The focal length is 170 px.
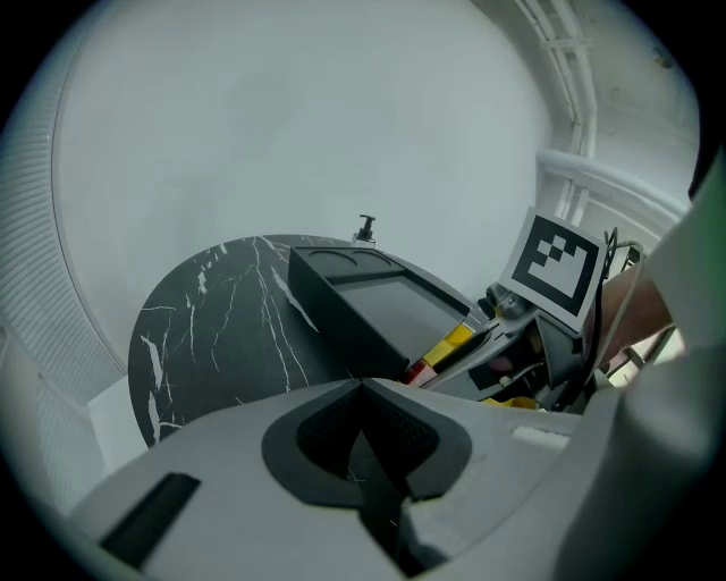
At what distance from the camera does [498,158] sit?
31.11 inches

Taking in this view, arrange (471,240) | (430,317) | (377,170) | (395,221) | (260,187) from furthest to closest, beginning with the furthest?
1. (471,240)
2. (395,221)
3. (377,170)
4. (260,187)
5. (430,317)

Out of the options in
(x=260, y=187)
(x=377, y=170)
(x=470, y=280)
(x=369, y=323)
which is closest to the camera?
(x=369, y=323)

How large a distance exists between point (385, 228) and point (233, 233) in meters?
0.66

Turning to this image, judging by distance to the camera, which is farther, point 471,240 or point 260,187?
point 471,240

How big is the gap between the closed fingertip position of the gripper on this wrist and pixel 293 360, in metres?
0.13

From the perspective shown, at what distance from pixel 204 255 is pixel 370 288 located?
1.359 feet

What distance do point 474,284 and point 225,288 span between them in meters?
1.54

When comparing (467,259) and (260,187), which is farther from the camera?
(467,259)

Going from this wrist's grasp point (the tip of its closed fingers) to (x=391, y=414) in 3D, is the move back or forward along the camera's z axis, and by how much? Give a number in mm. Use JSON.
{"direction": "back", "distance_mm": 38}

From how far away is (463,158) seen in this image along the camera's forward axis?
0.74 metres

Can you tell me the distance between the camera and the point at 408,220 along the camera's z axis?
832 millimetres

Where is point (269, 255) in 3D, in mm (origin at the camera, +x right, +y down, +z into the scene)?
(-245, -90, 412)

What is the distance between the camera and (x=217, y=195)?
44.0 cm

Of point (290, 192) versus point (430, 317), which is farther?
point (290, 192)

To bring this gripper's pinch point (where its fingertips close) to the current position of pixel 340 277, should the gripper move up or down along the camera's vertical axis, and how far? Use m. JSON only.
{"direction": "up", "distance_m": 0.073}

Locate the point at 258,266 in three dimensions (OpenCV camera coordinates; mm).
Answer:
(-239, -55, 354)

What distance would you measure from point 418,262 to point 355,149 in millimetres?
678

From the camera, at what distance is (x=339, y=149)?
55.6 centimetres

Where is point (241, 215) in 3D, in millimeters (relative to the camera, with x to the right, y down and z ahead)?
(-444, -276, 520)

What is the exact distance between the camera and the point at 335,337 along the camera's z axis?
208mm

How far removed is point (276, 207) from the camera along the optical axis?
573 mm

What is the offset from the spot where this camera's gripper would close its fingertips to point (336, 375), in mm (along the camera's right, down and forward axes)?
(-40, 48, 81)

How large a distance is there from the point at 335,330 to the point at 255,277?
0.23m

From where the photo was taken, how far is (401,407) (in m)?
0.07

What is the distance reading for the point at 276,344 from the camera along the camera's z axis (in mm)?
203

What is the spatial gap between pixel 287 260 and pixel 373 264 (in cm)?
23.3
